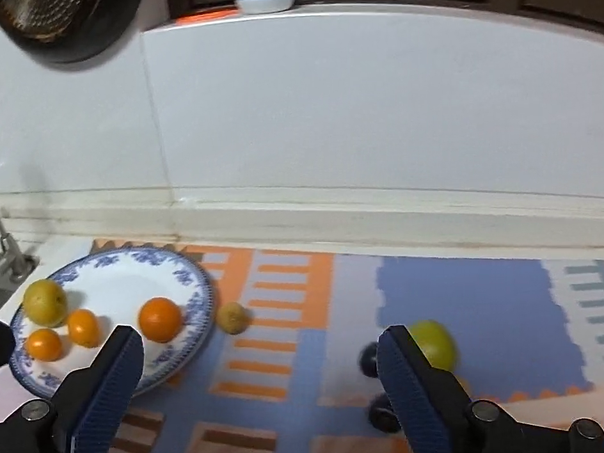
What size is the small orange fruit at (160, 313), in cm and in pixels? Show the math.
True size ≈ 3.9 cm
Edges: (160, 297), (160, 342)
Apparent size = 342 - 297 = 45 px
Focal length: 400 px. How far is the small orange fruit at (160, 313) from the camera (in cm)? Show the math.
Distance = focal length × true size / apparent size = 400 × 3.9 / 45 = 34.7 cm
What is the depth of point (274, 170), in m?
0.425
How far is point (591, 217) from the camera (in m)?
0.349
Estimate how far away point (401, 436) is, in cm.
23.5
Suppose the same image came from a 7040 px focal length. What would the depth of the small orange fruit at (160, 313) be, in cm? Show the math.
Distance = focal length × true size / apparent size = 7040 × 3.9 / 45 = 610.1 cm
